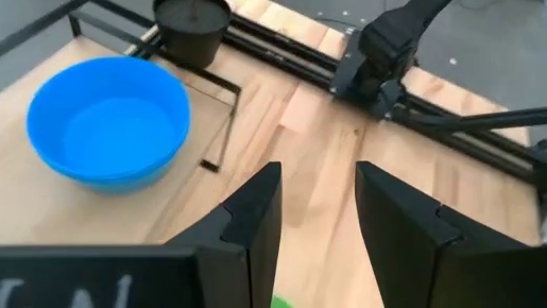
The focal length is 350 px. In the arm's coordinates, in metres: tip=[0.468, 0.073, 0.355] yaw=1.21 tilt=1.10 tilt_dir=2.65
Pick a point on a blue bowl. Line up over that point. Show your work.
Blue bowl: pixel (107, 133)
Going straight down, the gripper lands: below the image
Gap right in the image ≈ -0.134 m
Gap up in the image ≈ 0.139 m
Image right, in the arm's axes = (cos(yaw), sin(yaw)) = (cos(1.21), sin(1.21)) = (0.353, 0.936)
Image up, in the arm's axes = (-sin(yaw), cos(yaw)) = (-0.936, 0.353)
Move = gap right × image right + gap up × image up = -0.134 × (0.353, 0.936) + 0.139 × (-0.936, 0.353) = (-0.177, -0.076) m
Goal = tip + move = (0.468, 0.073) + (-0.177, -0.076) = (0.291, -0.003) m
Length of the move = √((-0.177)² + (-0.076)²) = 0.193 m
Lined up already (within 0.02 m)? 0.193 ≥ 0.02, so no
